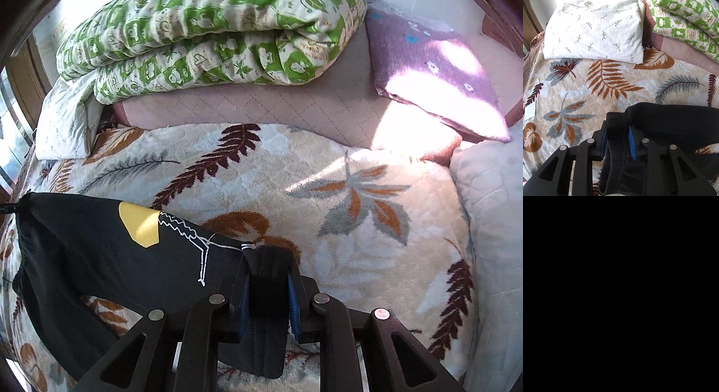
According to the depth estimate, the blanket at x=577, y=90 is 24.4 centimetres from the camera.
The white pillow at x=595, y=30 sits 19.6 centimetres from the camera.
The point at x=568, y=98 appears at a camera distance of 23.4 centimetres.
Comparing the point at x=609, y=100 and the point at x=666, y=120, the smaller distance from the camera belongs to the point at x=666, y=120.
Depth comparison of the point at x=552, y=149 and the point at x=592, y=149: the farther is the point at x=552, y=149.
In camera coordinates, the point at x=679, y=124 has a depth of 13.8 centimetres.
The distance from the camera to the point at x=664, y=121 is 13.2 centimetres.
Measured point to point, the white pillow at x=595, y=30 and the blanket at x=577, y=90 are 17.9 centimetres apart.
